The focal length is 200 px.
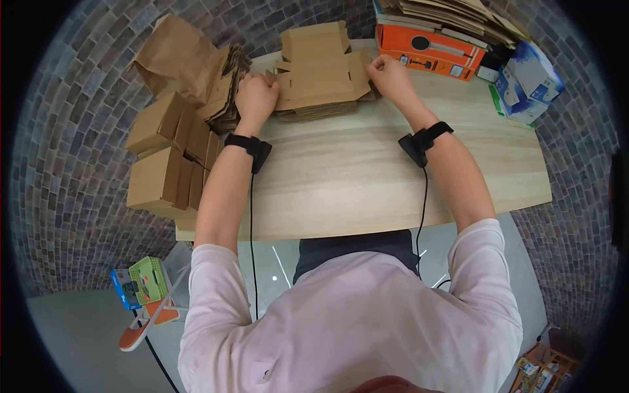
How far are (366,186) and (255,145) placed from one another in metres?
0.24

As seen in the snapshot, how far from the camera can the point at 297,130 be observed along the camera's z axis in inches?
18.28

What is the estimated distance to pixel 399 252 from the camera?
0.47 meters

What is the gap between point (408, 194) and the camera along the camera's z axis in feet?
1.32

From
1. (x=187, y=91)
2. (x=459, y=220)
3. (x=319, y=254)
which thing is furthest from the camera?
(x=319, y=254)

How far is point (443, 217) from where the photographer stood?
0.37 m

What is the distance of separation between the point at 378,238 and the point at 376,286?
211 millimetres

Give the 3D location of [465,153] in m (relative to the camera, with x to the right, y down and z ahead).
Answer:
(0.244, -0.077, 0.262)

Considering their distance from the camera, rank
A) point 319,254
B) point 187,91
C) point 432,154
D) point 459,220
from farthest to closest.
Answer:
1. point 319,254
2. point 187,91
3. point 432,154
4. point 459,220

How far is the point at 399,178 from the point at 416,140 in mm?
113

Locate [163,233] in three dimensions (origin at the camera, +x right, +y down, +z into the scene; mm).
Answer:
(-1065, 231, 1092)

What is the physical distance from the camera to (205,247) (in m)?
0.27

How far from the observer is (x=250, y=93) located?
1.125ft

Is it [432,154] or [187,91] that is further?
[187,91]

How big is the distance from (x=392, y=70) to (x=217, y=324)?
478mm

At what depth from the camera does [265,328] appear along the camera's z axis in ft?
0.69

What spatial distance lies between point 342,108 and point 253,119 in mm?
208

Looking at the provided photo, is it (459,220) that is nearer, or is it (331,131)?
(459,220)

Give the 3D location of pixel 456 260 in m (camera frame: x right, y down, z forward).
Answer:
(0.217, 0.095, 0.251)

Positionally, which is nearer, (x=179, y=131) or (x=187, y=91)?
(x=179, y=131)

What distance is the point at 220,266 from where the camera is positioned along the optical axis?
25.7 centimetres

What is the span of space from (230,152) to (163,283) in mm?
976

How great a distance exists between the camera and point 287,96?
0.43 metres
